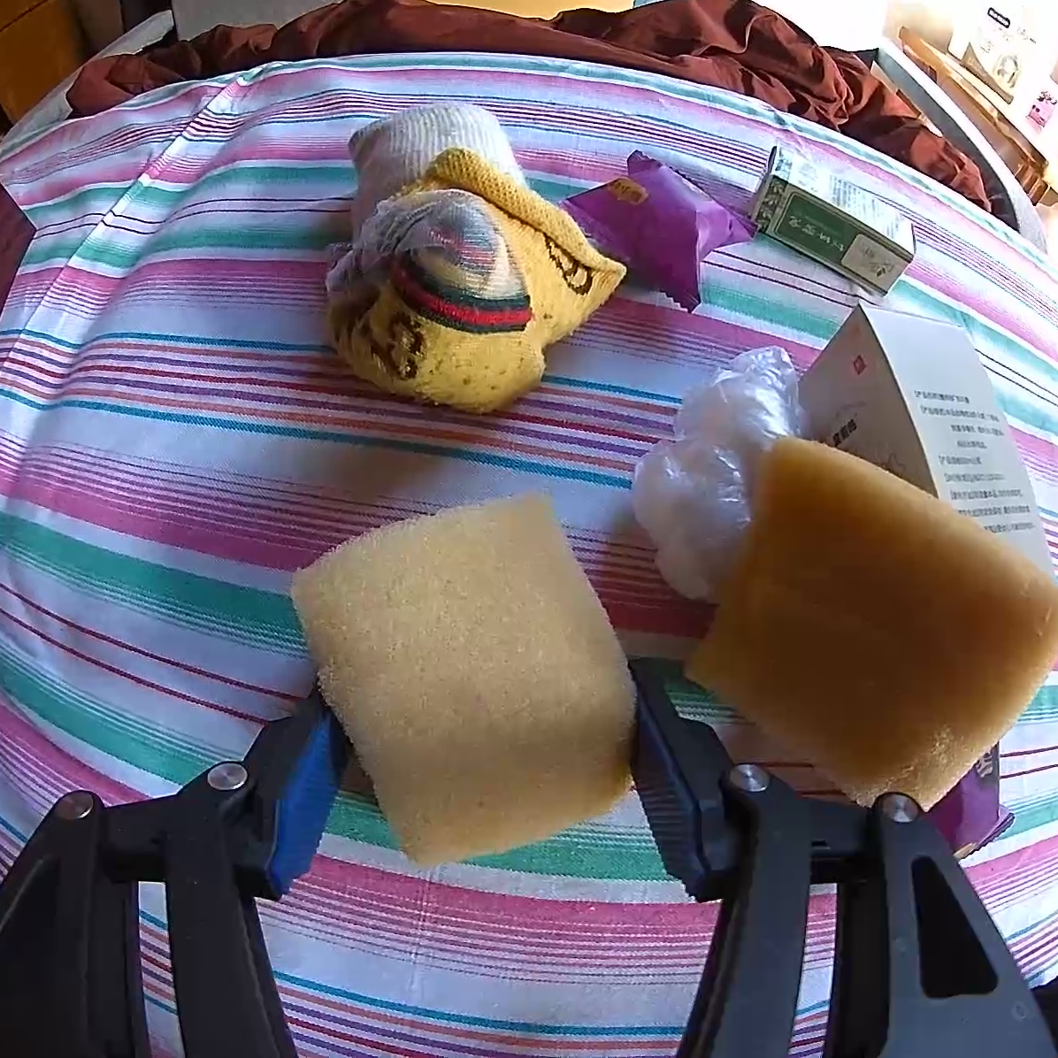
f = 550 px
If a person looks straight into the lens, is the pale yellow sponge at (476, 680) on their right side relative to the purple wrapper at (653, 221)?
yes

Listing them left to right as the camera sees them, which should I name first, the pale yellow sponge or the purple wrapper?
the pale yellow sponge

Does the pale yellow sponge fail to be nearer the lens than the purple wrapper?
no

